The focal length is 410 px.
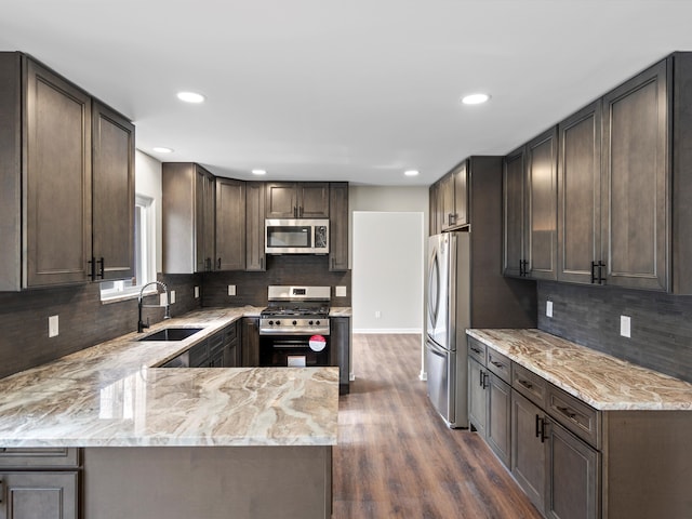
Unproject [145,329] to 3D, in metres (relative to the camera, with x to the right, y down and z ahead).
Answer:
(-1.61, 0.56, 3.32)

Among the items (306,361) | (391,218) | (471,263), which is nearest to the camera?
(471,263)

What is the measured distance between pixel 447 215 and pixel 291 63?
272 cm

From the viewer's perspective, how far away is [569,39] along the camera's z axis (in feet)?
5.36

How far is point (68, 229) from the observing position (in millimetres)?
2020

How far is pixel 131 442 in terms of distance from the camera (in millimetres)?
1393

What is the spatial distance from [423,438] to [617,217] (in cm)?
224

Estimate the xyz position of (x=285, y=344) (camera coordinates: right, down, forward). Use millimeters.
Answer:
(-625, 884, 4293)

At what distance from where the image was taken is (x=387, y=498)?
255 centimetres

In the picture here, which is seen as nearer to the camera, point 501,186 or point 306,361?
point 501,186

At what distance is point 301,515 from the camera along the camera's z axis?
151 cm

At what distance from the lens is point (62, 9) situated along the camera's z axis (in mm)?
1453

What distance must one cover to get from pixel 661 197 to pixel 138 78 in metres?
2.47

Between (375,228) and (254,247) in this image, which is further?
(375,228)

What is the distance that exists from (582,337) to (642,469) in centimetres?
121

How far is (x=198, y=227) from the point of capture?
3.95m

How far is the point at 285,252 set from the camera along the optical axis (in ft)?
15.1

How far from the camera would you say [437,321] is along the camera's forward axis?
3.86 m

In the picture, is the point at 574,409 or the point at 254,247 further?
the point at 254,247

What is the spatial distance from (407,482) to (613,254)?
6.20 feet

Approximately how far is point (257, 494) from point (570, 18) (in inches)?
81.5

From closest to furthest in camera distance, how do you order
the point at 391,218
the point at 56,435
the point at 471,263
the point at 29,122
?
the point at 56,435 < the point at 29,122 < the point at 471,263 < the point at 391,218

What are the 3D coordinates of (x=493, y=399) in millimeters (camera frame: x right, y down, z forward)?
(1066, 1012, 2979)
